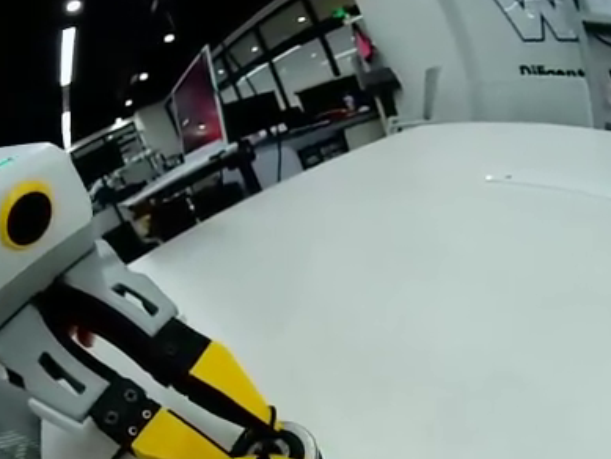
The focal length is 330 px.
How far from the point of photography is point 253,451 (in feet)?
0.381

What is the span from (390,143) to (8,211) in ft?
2.722

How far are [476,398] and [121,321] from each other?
17.4cm

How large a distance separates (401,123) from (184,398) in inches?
90.19

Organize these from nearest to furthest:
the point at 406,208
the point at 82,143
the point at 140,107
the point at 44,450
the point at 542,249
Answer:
1. the point at 44,450
2. the point at 542,249
3. the point at 406,208
4. the point at 82,143
5. the point at 140,107

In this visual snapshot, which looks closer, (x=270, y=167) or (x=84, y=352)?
(x=84, y=352)

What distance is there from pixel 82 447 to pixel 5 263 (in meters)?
0.161

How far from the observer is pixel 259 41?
3.758 m

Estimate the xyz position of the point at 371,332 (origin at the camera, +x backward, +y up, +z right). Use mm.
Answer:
(-201, -64, 43)

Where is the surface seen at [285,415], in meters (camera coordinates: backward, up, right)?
(-0.155, -0.097, -0.009)

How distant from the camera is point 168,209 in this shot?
9.621 feet

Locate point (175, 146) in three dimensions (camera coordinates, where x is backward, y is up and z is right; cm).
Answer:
(-467.8, 131.6, -191.7)

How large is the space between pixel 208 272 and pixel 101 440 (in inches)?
9.01

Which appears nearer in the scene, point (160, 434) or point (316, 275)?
point (160, 434)

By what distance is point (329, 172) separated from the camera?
672 millimetres

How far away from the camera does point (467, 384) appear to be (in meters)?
0.142

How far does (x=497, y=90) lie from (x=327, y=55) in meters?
2.151

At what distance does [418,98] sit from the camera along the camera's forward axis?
2077 millimetres

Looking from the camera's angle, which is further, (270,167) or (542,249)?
(270,167)

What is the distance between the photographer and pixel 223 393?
0.121m

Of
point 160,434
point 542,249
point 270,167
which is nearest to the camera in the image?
point 160,434

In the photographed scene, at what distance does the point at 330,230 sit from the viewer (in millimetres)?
378

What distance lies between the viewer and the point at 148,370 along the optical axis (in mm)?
133
